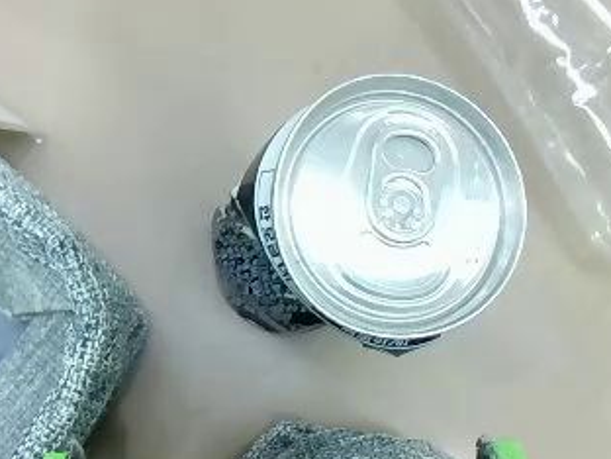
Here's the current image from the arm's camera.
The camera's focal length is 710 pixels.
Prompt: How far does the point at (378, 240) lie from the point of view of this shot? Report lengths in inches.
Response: approx. 5.5 in

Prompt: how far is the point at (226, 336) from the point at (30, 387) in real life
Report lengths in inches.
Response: approx. 4.2 in

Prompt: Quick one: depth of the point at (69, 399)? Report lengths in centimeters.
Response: approx. 15.0 cm

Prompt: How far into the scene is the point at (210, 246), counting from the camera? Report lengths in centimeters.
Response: approx. 26.3 cm

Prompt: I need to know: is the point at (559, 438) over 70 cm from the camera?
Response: no

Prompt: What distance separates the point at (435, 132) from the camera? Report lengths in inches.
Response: approx. 5.6 in

